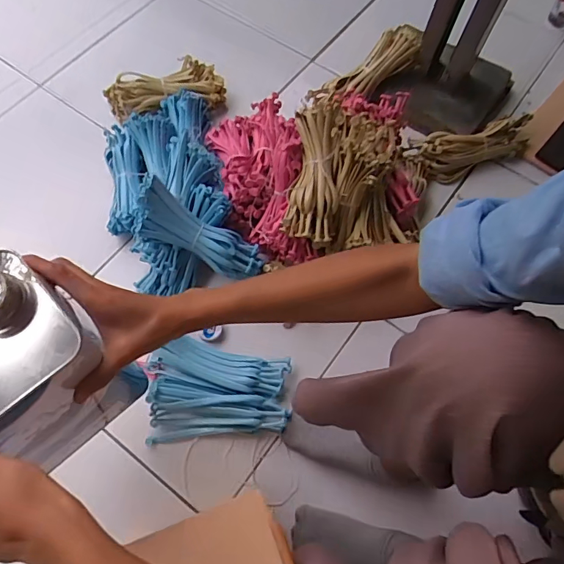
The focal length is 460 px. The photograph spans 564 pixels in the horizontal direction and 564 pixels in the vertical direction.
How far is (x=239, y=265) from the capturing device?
0.70 m

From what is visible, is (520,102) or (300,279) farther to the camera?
(520,102)

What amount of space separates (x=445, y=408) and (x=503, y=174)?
2.140 ft

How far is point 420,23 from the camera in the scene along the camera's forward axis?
109.9 centimetres

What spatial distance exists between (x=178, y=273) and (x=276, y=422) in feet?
0.88

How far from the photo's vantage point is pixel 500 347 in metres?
0.30

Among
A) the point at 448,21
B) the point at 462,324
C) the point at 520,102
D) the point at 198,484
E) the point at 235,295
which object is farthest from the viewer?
the point at 520,102

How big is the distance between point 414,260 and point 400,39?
0.60 m

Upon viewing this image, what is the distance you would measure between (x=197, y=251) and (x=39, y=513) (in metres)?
0.47

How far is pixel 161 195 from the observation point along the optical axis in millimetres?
656

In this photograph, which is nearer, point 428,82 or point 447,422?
point 447,422

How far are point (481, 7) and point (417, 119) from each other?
0.629 feet

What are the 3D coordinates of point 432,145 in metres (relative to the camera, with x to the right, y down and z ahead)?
(0.259, -0.235, 0.803)

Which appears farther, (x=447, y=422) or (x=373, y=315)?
(x=373, y=315)

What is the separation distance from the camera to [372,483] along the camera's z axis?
61.9 cm

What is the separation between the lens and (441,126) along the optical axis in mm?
884

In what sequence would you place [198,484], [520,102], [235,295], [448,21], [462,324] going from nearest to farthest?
[462,324] → [235,295] → [198,484] → [448,21] → [520,102]

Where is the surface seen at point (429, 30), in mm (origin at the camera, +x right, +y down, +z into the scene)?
(253, -432, 804)

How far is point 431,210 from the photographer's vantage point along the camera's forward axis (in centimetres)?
81.7

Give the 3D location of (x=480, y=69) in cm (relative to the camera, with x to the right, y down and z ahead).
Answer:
(36.7, -39.2, 86.5)

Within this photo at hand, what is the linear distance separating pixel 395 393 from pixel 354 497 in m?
0.33

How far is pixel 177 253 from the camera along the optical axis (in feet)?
2.30

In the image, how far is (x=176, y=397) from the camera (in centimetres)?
65.7
